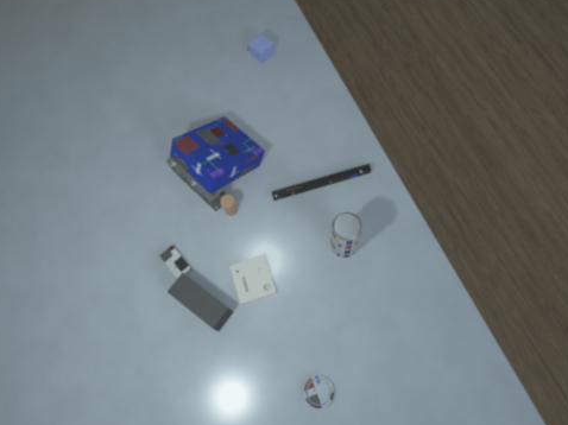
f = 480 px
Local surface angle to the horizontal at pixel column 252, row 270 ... 1 deg
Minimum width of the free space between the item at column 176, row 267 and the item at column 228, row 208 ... 12.4 cm
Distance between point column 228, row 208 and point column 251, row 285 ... 15.9 cm
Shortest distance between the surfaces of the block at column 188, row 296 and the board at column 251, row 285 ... 1.8 cm
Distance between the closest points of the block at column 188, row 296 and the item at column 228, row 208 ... 14.8 cm
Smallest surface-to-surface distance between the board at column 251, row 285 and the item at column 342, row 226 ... 13.1 cm
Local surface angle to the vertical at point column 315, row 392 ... 89 deg
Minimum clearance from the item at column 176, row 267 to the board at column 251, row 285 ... 7.6 cm
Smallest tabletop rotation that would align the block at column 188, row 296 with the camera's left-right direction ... 36 deg
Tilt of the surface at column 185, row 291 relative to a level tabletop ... 0 deg
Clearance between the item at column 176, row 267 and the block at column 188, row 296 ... 1.0 cm
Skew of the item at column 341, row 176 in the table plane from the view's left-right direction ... 16 deg
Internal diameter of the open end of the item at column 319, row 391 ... 4.6 cm
